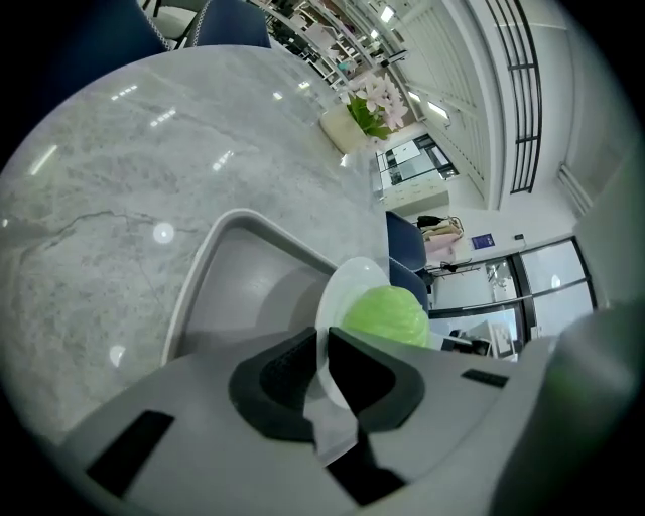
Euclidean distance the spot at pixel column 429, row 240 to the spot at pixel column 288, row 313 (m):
3.32
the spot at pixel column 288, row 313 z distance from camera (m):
0.14
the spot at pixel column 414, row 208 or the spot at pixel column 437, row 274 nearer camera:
spot at pixel column 437, row 274
